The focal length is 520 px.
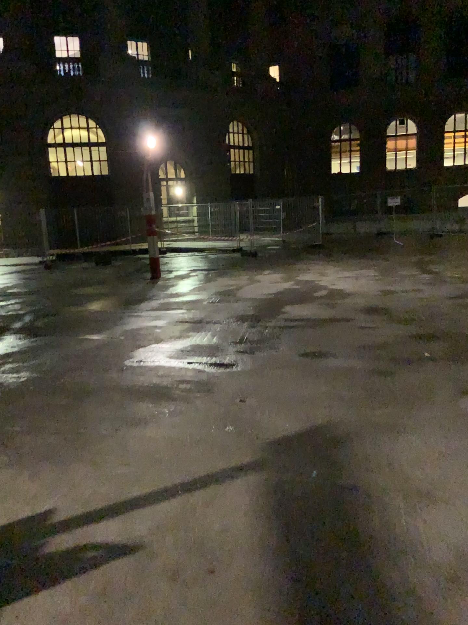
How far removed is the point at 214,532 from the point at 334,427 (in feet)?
3.95

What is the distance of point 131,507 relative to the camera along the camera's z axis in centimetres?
230

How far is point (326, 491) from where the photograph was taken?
237cm

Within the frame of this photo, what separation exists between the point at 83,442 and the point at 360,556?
1.76 m

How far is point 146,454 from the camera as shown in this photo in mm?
2826

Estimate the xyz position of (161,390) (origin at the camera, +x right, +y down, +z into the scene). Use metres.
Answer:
(-0.54, 0.64, 3.91)

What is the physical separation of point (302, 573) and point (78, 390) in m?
2.59

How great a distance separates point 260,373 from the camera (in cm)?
425

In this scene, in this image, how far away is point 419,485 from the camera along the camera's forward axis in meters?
2.37

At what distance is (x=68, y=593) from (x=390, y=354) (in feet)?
11.4

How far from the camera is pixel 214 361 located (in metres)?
4.68

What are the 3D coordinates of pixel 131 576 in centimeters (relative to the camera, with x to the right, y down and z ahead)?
(-36, 97, 187)

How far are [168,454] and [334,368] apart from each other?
192cm

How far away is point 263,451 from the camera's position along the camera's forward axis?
2785mm

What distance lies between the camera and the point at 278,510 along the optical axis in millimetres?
2225

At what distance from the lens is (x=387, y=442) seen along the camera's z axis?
284 cm

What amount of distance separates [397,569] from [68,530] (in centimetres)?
131

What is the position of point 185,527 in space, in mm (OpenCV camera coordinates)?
(-196, 910, 2135)
